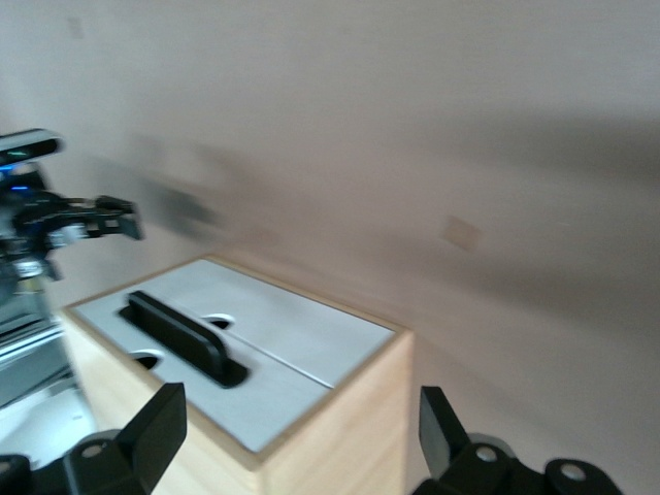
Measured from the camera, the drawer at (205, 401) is 31.2 centimetres away.
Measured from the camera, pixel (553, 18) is 24.7 centimetres away.
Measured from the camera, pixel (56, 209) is 42.2 centimetres away.
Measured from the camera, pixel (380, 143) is 35.4 centimetres away.
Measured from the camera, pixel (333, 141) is 38.6 centimetres away.
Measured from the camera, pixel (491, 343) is 34.9 centimetres away.
